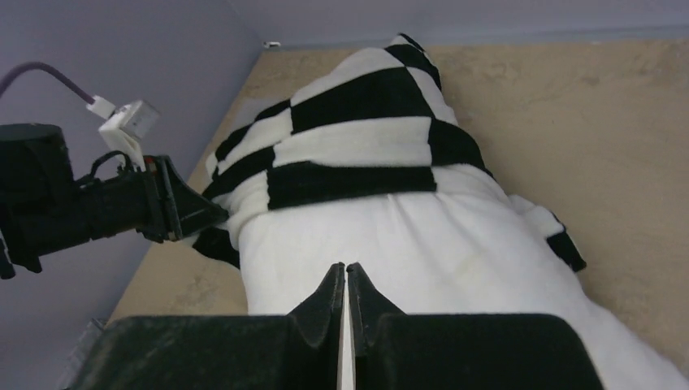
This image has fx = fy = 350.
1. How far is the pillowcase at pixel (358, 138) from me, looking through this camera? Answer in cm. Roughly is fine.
about 35 cm
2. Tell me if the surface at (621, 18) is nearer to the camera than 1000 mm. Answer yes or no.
yes
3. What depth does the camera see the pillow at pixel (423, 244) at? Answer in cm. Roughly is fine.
about 27 cm
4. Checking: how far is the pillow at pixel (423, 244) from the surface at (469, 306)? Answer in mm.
about 55 mm
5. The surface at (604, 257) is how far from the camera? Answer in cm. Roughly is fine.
about 38 cm
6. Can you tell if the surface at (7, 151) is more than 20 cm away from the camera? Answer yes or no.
yes
